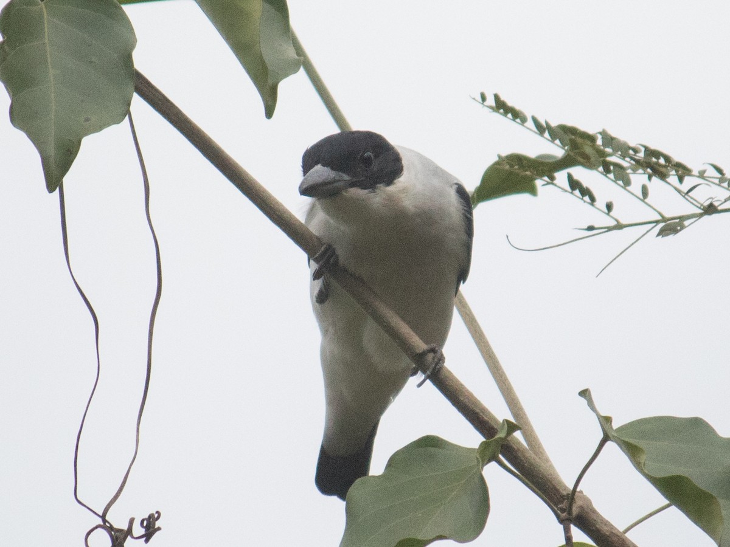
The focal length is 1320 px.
(1) narrower than 1.4 inches, the bird?
Solution: No
(2) Report the point-to-point distance between the bird located at (395, 262) and the green leaf located at (514, 175). Roughly is fine. Reply in plain English.
Solution: approx 4 inches
(3) Before I go further, how long is the bird? Roughly is fine. Reply in plain English.
Solution: I'd put the bird at 7 inches.
